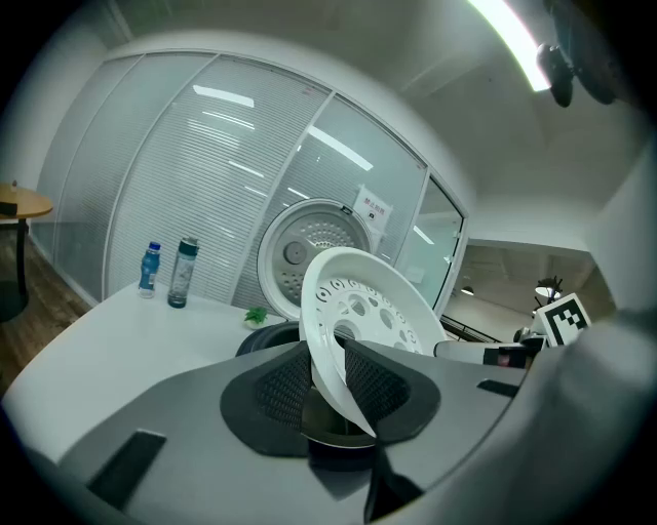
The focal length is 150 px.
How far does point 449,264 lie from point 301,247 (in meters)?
2.06

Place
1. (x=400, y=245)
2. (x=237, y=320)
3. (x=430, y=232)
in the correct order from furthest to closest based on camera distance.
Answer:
(x=430, y=232)
(x=400, y=245)
(x=237, y=320)

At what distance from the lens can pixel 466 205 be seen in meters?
1.53

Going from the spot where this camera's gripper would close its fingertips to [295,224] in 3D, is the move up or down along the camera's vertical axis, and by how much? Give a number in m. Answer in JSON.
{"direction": "up", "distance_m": 0.130}

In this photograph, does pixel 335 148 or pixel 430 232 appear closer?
pixel 335 148

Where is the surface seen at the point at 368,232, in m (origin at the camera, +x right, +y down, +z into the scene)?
(0.095, -0.076, 0.353)

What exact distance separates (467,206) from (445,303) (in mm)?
1286

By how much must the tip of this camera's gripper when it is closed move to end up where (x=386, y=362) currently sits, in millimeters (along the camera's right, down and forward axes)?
(24, 0, -36)

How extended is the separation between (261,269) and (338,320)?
0.566 feet

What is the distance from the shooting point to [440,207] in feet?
4.82

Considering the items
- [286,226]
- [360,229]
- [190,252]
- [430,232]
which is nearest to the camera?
[286,226]

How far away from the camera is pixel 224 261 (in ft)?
2.75

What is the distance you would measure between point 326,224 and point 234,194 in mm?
806

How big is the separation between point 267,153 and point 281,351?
110.1cm

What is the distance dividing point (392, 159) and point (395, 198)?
13.64 inches

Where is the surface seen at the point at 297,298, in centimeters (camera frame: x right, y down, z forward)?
(-6.2, 7.0, 31.0)

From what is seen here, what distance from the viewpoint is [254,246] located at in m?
0.89

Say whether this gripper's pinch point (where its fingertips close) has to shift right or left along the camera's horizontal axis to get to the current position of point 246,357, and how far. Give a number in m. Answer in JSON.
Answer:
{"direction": "left", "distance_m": 0.054}

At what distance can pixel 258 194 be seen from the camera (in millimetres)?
843

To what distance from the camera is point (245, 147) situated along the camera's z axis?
76.2 cm

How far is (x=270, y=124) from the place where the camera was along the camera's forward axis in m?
0.78

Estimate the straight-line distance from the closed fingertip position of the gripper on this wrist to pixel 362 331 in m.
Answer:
0.06

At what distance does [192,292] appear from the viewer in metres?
0.79

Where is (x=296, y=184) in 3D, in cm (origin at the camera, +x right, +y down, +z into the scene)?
(-19.9, -51.5, 91.3)

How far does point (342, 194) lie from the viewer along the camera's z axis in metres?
1.02

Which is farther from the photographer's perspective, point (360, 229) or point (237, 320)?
point (237, 320)
